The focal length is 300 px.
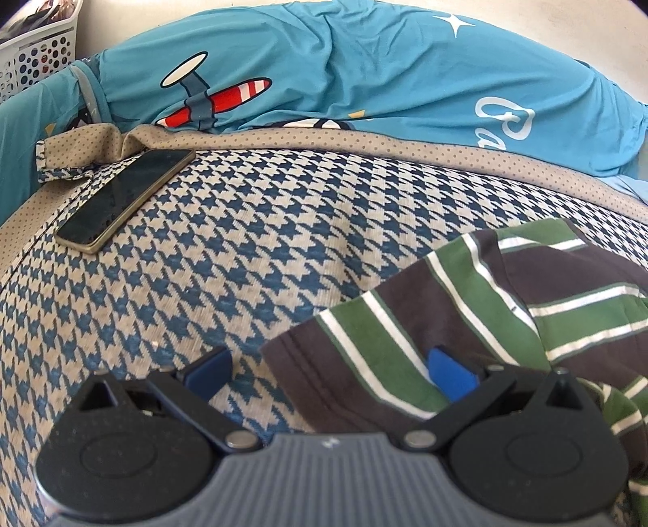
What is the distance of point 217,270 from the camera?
7.44 inches

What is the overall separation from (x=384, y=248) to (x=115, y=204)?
0.24m

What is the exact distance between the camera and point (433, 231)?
0.22m

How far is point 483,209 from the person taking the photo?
23.6 centimetres

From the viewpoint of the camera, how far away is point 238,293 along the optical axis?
0.588ft

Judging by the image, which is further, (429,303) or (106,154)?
(106,154)

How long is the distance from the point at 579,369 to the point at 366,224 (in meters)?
0.18

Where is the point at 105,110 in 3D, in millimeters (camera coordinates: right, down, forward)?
(-334, -249, 298)

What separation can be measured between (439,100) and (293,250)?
0.805ft

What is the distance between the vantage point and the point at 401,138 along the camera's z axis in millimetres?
292

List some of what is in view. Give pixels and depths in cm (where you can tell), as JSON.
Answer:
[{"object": "houndstooth mat", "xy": [223, 251], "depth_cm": 19.8}, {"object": "white perforated basket", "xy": [37, 49]}, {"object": "blue airplane-print sheet", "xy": [324, 69], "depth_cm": 26.9}]

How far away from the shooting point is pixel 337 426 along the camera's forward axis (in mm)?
125

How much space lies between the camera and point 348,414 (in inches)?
5.05

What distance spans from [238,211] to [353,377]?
0.16 m

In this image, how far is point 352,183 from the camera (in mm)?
253

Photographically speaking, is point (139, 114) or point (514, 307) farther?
point (139, 114)

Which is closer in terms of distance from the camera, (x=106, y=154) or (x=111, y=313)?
(x=111, y=313)

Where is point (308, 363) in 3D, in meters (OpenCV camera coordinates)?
(-0.011, 0.041, 0.141)
